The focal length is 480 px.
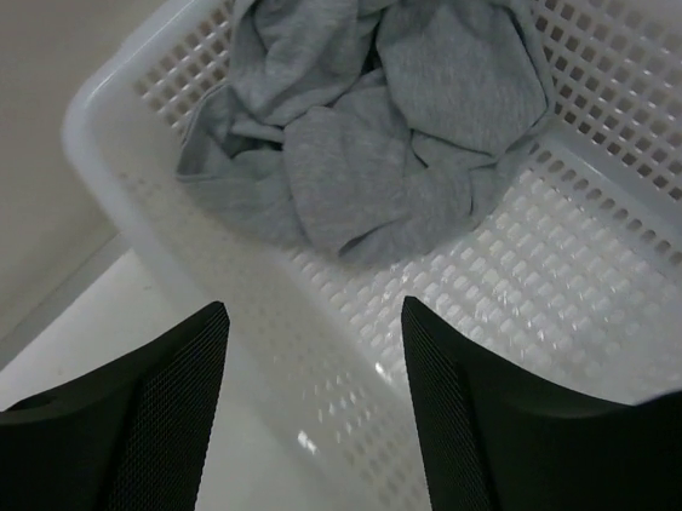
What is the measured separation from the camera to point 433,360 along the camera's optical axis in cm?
10.9

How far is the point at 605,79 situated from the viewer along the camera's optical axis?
10.37 inches

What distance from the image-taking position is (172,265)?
224mm

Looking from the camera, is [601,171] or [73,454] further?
[601,171]

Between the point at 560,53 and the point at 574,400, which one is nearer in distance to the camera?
the point at 574,400

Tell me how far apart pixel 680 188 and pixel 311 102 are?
220 mm

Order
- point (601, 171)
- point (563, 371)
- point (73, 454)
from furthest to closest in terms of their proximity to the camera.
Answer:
point (601, 171), point (563, 371), point (73, 454)

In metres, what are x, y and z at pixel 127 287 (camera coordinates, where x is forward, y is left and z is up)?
(0.345, 0.157, -0.024)

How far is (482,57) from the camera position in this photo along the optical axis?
0.948 ft

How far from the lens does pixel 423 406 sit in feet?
0.398

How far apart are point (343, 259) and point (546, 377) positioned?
0.446 feet

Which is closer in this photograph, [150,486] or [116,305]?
[150,486]

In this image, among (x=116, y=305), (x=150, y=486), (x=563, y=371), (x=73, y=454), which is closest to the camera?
(x=73, y=454)

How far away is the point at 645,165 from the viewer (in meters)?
0.280

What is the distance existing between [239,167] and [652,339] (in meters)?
0.269

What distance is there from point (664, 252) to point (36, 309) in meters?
0.431

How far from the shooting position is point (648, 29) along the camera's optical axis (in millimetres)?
228

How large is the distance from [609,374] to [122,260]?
1.086 feet

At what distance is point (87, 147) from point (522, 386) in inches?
9.80

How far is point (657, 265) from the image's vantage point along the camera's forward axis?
279 millimetres

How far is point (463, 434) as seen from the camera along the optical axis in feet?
0.279

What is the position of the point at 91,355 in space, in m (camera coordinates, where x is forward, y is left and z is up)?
(0.337, 0.180, -0.072)

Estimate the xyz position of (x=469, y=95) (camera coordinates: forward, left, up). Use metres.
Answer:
(0.291, -0.078, 0.098)
